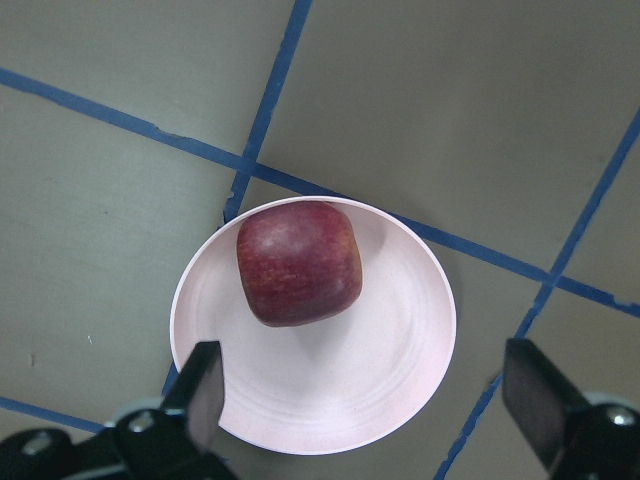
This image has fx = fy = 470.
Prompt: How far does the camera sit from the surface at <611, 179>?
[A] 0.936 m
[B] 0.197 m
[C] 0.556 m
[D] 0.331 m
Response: D

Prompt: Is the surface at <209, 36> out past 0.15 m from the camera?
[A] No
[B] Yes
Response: B

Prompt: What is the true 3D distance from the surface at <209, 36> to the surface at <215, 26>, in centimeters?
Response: 0.7 cm

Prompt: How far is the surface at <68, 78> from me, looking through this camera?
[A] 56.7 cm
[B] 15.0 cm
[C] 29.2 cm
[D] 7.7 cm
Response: C

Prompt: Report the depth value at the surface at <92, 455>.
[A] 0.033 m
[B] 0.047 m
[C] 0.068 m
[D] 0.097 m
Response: D

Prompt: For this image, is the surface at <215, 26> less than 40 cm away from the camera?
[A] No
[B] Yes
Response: B

